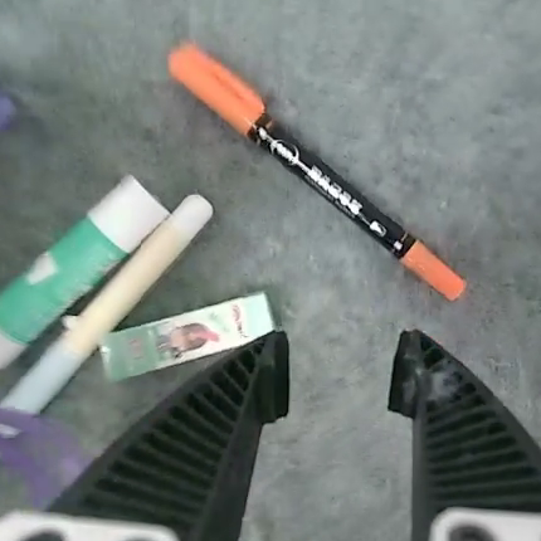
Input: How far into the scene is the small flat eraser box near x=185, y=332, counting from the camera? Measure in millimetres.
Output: I'd estimate 196 mm.
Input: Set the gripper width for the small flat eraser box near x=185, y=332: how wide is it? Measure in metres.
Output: The small flat eraser box near x=185, y=332: about 0.017 m.
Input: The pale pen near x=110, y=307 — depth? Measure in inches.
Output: Maybe 8.0 in.
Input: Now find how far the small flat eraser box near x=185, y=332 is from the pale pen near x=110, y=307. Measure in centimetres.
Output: I'd say 3.0 cm.
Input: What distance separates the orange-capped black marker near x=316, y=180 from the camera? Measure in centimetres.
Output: About 21.3 cm.
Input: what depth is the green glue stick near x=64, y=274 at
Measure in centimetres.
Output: Roughly 19.5 cm.
